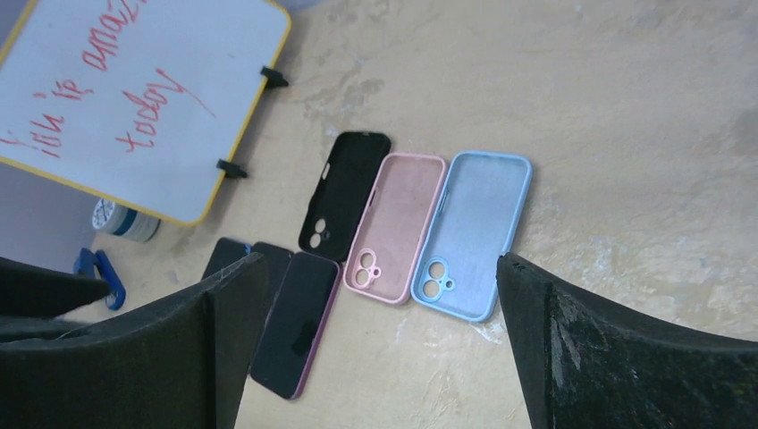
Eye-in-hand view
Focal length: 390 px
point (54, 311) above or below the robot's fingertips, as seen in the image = below
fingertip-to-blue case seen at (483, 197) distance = 228 millimeters
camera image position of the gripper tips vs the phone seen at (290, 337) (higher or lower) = higher
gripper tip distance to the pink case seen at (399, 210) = 249 millimeters
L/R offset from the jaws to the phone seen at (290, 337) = 99 millimeters to the left
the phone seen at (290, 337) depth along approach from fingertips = 79 millimeters
